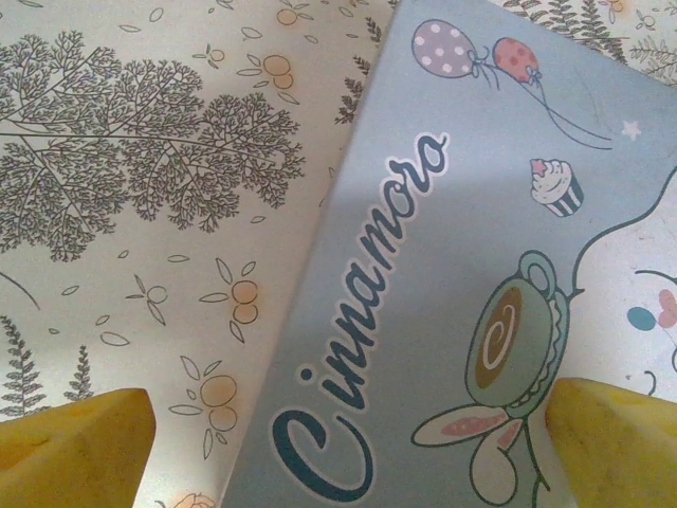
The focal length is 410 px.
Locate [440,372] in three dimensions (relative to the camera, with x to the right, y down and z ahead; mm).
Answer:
(21, 25, 89)

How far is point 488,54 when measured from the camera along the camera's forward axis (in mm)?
104

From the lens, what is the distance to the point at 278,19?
0.587 feet

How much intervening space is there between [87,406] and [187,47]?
0.480 feet

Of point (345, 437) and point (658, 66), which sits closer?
point (345, 437)

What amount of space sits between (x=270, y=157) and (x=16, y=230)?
0.096 meters

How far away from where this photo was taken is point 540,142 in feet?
0.335

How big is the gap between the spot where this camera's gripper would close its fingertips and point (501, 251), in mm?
50

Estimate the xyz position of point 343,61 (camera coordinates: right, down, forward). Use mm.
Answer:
(0, -85, 181)

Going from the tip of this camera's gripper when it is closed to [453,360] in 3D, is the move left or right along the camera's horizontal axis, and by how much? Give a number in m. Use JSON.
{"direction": "right", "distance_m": 0.022}

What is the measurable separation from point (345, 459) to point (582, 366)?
0.059 metres

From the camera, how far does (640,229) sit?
10.4 cm

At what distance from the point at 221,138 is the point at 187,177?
2.1 centimetres

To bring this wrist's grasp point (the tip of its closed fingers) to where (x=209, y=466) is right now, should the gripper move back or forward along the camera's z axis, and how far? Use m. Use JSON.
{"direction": "forward", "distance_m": 0.052}

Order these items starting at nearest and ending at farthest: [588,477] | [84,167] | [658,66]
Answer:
[588,477] → [84,167] → [658,66]

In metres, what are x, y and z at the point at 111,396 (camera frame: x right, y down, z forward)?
(-0.049, 0.030, 0.086)

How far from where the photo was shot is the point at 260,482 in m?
0.079

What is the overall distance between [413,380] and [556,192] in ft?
0.191

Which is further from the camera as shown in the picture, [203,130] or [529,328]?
[203,130]

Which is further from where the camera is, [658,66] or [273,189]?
[658,66]

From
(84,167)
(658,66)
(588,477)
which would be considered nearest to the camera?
(588,477)

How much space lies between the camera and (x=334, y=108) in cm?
17.7

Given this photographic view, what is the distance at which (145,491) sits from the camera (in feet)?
0.461

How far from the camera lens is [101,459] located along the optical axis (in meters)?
0.077

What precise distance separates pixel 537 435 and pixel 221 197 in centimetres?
13.1

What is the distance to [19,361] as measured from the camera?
14.0cm

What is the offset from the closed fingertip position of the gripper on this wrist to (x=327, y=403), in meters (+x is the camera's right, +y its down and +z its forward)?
(-0.005, -0.004, -0.011)
